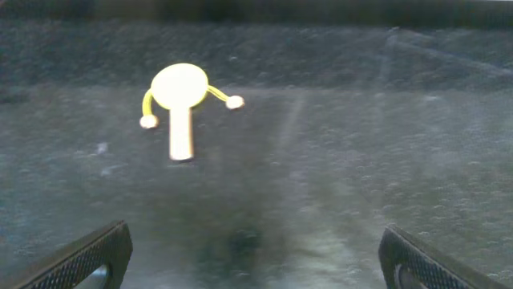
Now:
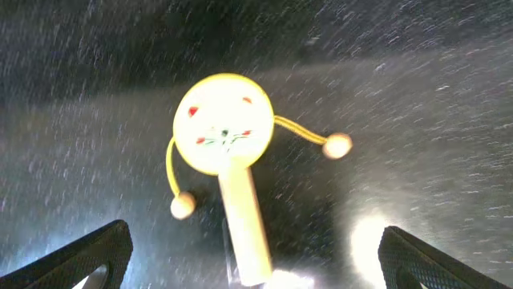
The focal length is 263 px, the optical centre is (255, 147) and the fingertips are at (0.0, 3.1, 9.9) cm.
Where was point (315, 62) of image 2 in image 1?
[231, 68]
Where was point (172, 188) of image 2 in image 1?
[145, 112]
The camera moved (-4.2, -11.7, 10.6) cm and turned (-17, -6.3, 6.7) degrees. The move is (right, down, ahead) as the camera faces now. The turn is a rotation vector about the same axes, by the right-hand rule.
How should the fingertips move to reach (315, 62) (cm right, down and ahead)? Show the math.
Same point in image 1: (231, 68)
Lens distortion: small
Corrected for the turn = (231, 68) rotated by (17, 6.3, -6.7) degrees = (243, -25)
Parallax in y = -25 − 62 = -87 px
Pixels from centre = -25 − 147 = -172 px
Depth = (focal length × move down − pixels from centre × move ahead) ÷ parallax = (263 × (-11.7) − (-172) × 10.6) ÷ (-87) = (-3077.1 − (-1823.2)) ÷ (-87) = -1253.9 ÷ (-87) = 14.4 cm
Right of the camera = (x − centre x) × depth ÷ focal length = (315 − 255) × 14.4 ÷ 263 = 3.3 cm
Down from the camera = (y − centre y) × depth ÷ focal length = (62 − 147) × 14.4 ÷ 263 = -4.7 cm
Offset = (right, down, depth) − fingertips = (3.3, -4.7, 14.4) − (0.0, 3.1, 9.9) = (3.3, -7.8, 4.5) cm
Would the fingertips close on that exact spot? no
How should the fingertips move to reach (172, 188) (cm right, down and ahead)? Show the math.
Same point in image 1: (145, 112)
Lens distortion: small
Corrected for the turn = (145, 112) rotated by (17, 6.3, -6.7) degrees = (162, 43)
Parallax in y = 43 − 188 = -145 px
Pixels from centre = 43 − 147 = -104 px
Depth = (focal length × move down − pixels from centre × move ahead) ÷ parallax = (263 × (-11.7) − (-104) × 10.6) ÷ (-145) = (-3077.1 − (-1102.4)) ÷ (-145) = -1974.7 ÷ (-145) = 13.6 cm
Right of the camera = (x − centre x) × depth ÷ focal length = (172 − 255) × 13.6 ÷ 263 = -4.3 cm
Down from the camera = (y − centre y) × depth ÷ focal length = (188 − 147) × 13.6 ÷ 263 = 2.1 cm
Offset = (right, down, depth) − fingertips = (-4.3, 2.1, 13.6) − (0.0, 3.1, 9.9) = (-4.3, -1.0, 3.7) cm
Would the fingertips close on that exact spot? no
